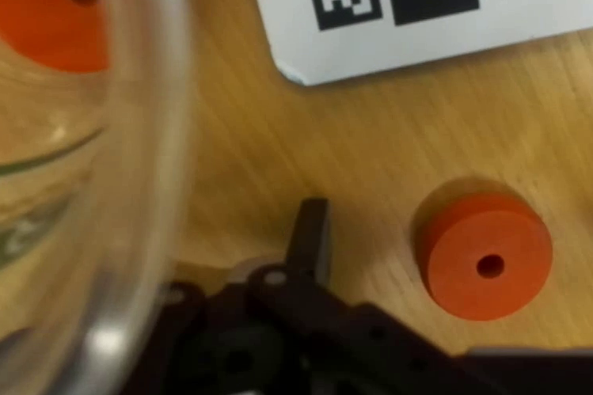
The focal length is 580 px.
Q1. Would the orange disc go between two walls 0.6 in apart? (yes/no)
A1. No

Q2. depth from camera for the orange disc
A2. Approx. 6.4 in

